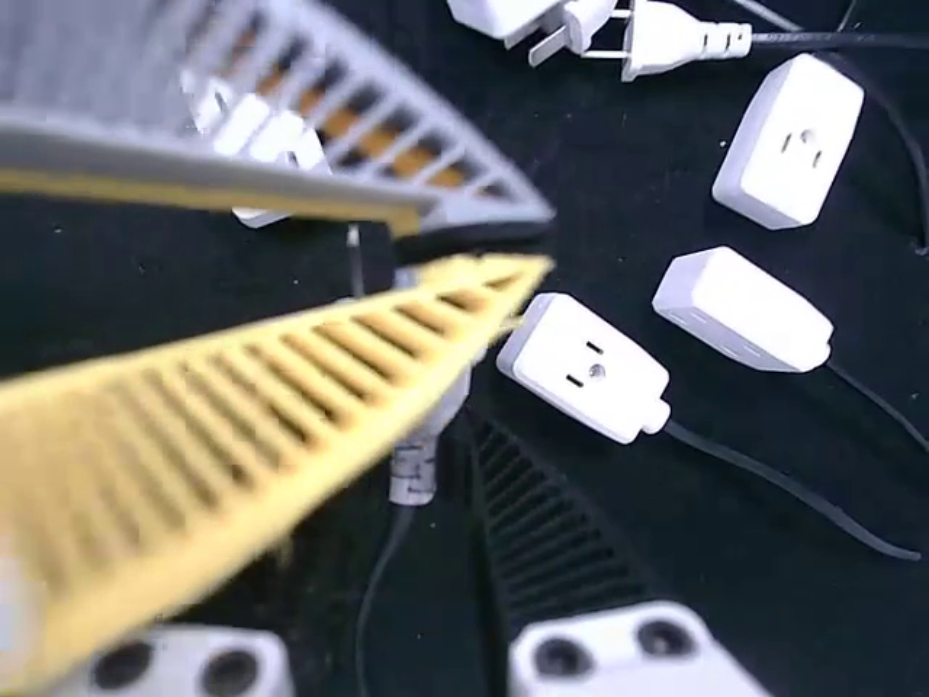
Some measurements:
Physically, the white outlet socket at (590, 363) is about 5.6 cm in length.
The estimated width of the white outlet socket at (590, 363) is 2.9 cm.
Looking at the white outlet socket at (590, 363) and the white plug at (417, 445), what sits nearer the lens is the white plug.
